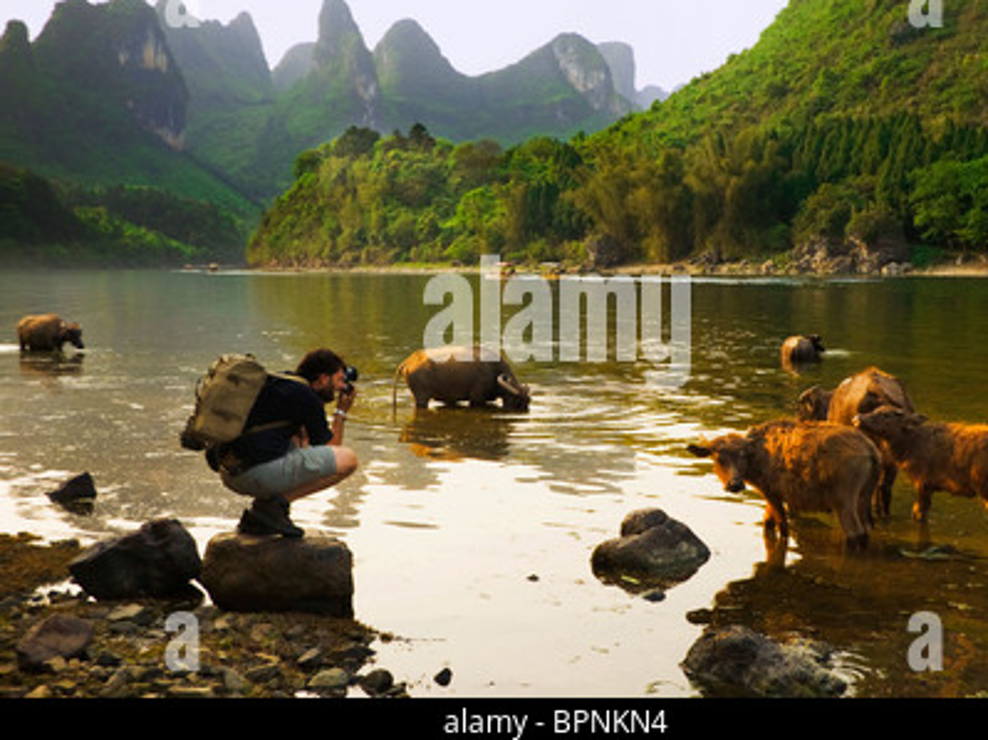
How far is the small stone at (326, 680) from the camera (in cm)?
655.3
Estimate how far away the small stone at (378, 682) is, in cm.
656.6
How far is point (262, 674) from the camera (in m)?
6.66
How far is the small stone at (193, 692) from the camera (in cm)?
626.0
